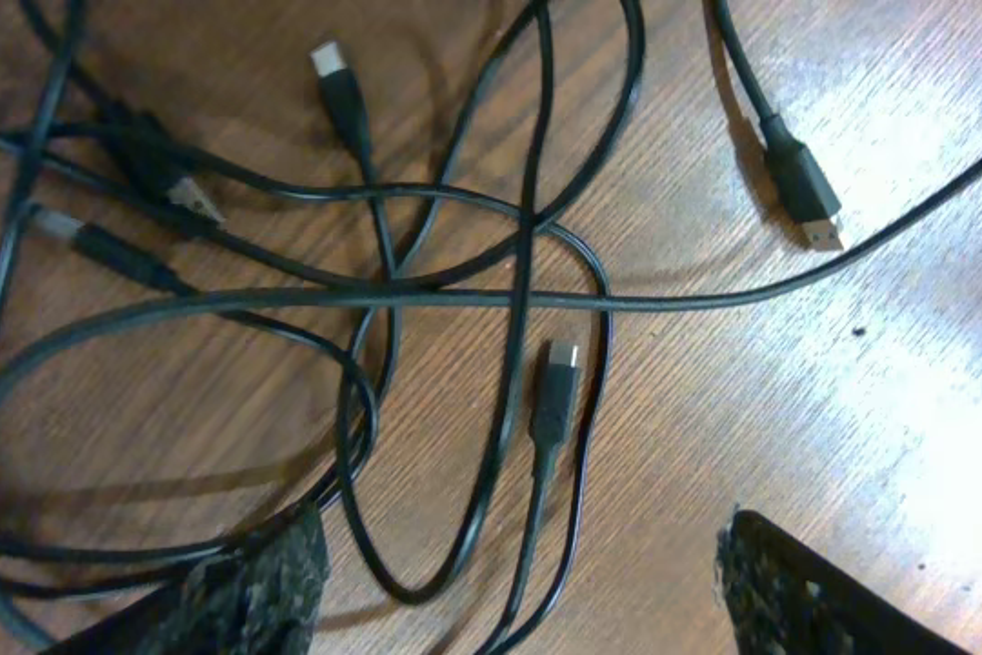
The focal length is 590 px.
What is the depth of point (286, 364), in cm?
16.1
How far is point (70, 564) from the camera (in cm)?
15.3
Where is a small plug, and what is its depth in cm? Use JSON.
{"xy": [810, 199], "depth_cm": 18.9}
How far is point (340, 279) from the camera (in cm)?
16.1
